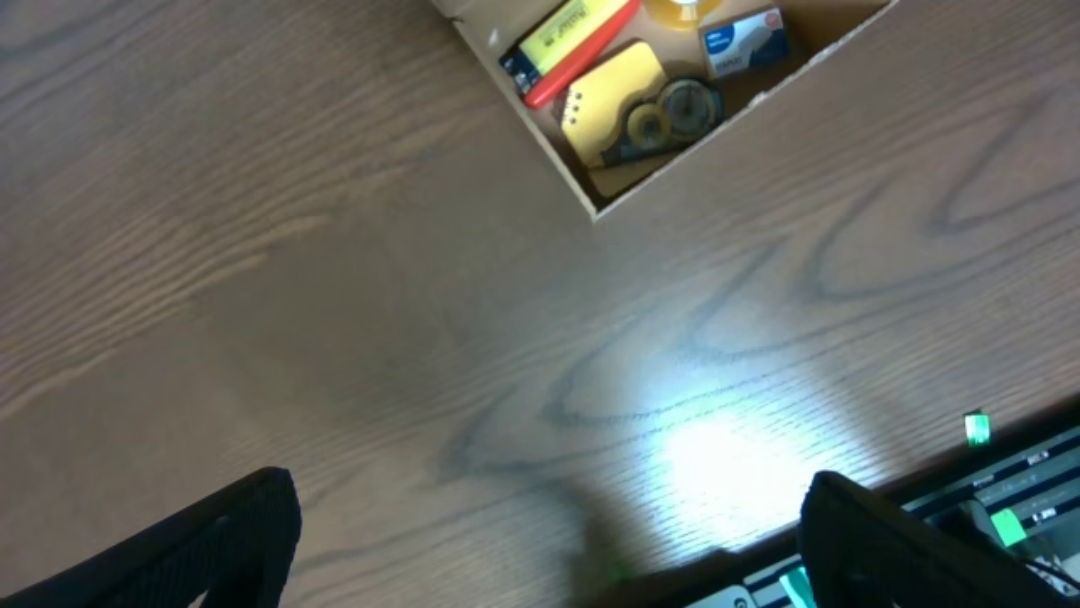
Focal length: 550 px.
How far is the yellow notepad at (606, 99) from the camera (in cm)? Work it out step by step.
True size ≈ 8.3 cm
Edge pixels: (572, 144), (647, 45)
Apparent size = sqrt((647 - 572)^2 + (144 - 45)^2) = 124 px
Depth = focal length * true size / apparent size = 550 * 8.3 / 124 = 36.8 cm
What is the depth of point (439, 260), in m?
0.41
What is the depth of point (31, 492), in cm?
47.4
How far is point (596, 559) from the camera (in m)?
0.43
